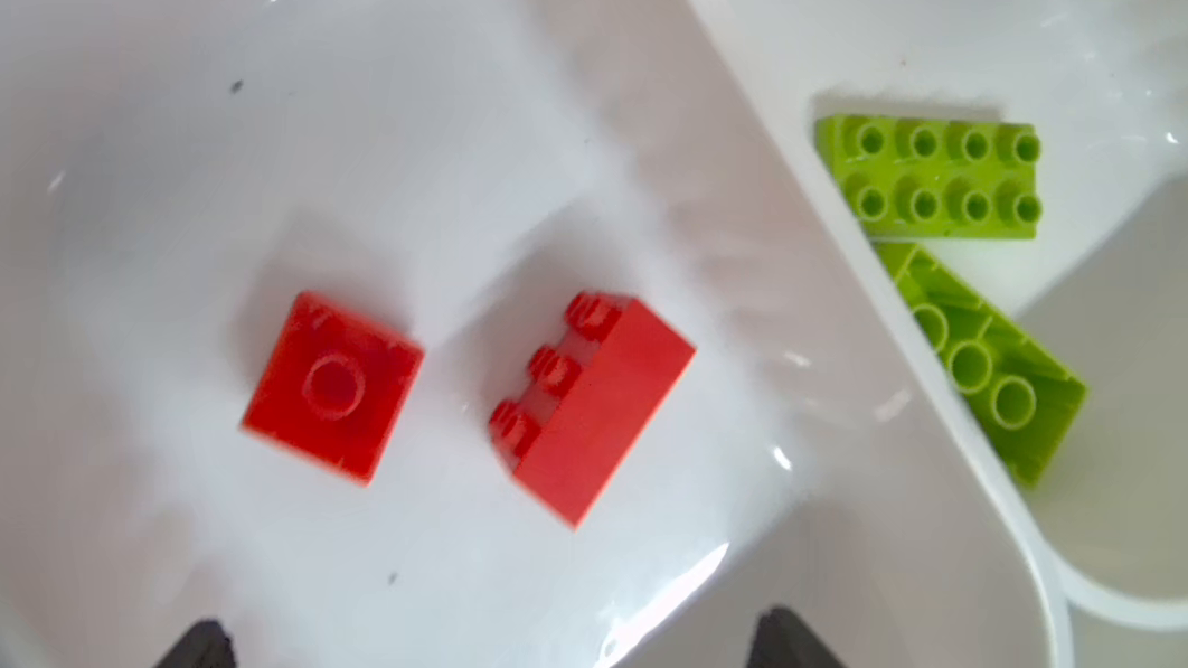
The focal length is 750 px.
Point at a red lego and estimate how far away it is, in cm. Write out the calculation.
Location: (605, 376)
Edge pixels: (524, 485), (649, 308)
Size in the image = sqrt((649 - 524)^2 + (485 - 308)^2) = 217 px
Actual size: about 4.7 cm
Distance = focal length * actual size / size in the image = 750 * 4.7 / 217 = 16.2 cm
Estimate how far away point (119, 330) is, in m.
0.18
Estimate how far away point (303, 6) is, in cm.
19.4
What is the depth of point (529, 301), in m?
0.20
